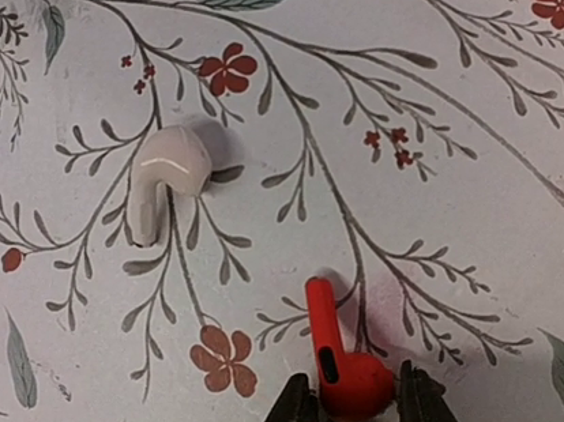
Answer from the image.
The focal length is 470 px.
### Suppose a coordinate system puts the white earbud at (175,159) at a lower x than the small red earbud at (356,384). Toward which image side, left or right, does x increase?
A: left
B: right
B

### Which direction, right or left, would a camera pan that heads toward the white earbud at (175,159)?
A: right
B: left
B

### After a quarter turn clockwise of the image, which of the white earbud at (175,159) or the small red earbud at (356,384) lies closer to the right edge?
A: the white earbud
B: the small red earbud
A

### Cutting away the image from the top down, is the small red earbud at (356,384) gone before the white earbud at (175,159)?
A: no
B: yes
A

